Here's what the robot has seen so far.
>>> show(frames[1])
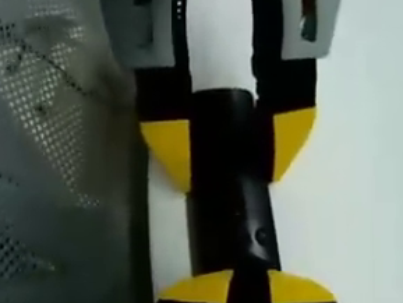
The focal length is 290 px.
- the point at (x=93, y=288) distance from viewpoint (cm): 14.7
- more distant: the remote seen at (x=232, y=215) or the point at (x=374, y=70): point at (x=374, y=70)
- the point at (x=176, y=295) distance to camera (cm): 8.7
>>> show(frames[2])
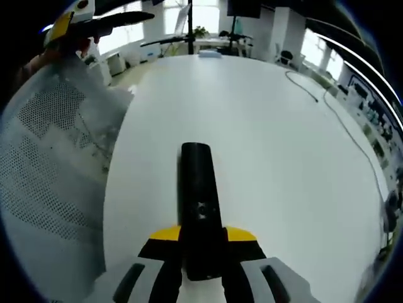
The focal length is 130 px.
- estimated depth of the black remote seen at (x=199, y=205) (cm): 11.5
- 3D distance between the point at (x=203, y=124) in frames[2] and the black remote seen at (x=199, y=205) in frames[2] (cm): 13.7
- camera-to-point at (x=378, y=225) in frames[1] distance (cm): 14.4
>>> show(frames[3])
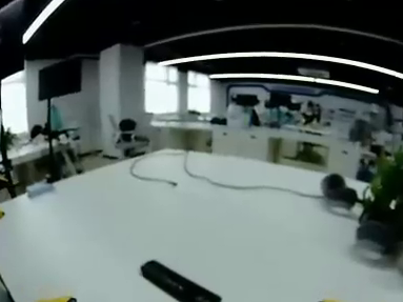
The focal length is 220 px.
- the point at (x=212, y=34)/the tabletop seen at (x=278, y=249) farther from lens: point at (x=212, y=34)
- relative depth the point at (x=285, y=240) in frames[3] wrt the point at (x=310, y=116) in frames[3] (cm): -391.5
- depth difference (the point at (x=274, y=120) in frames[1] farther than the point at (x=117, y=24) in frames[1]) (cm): 2.7
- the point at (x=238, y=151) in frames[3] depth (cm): 283.0
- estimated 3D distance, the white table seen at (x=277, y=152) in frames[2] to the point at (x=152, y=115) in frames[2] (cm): 22.2
